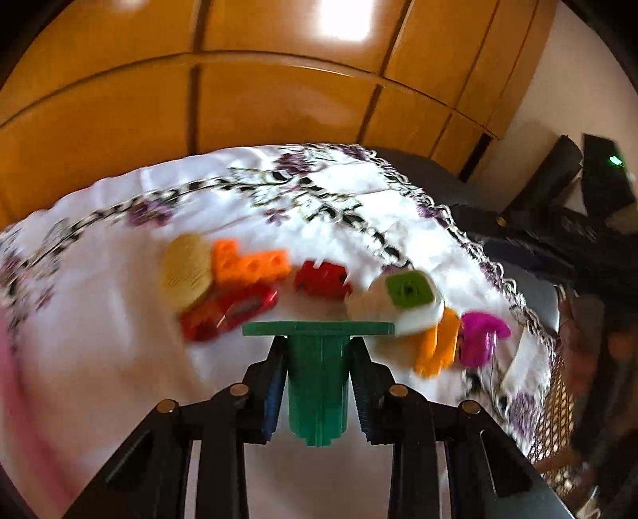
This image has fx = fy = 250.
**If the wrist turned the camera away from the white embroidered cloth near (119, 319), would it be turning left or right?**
right

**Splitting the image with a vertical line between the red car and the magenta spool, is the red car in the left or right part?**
left

